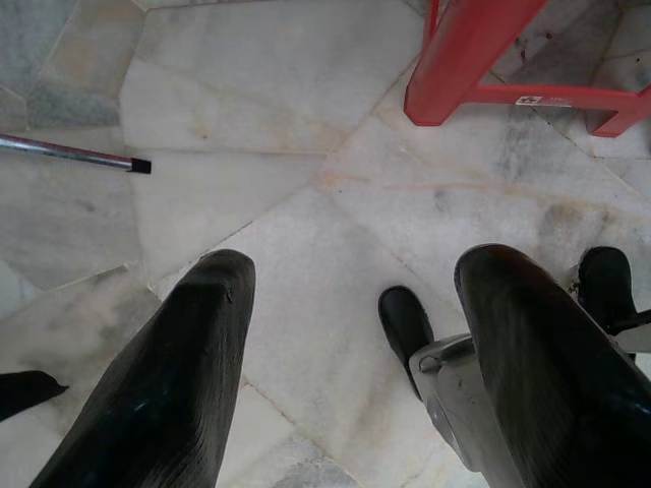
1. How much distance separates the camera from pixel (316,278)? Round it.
67 cm
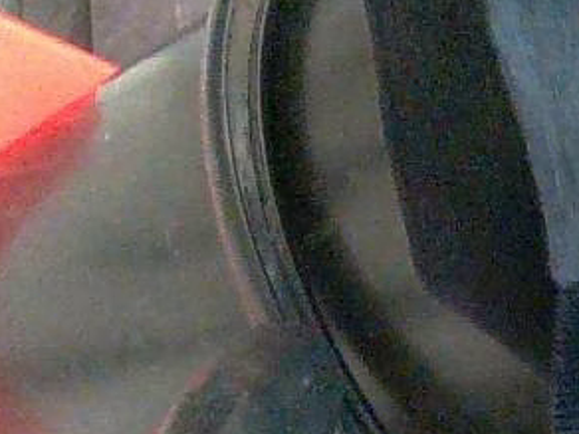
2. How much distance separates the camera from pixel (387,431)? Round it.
15 cm
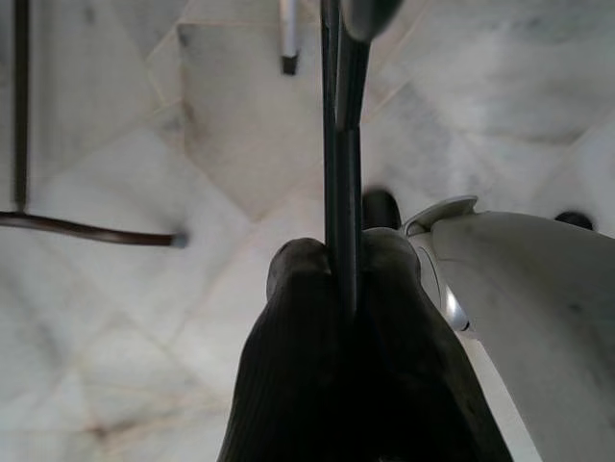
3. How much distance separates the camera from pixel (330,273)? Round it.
7 cm
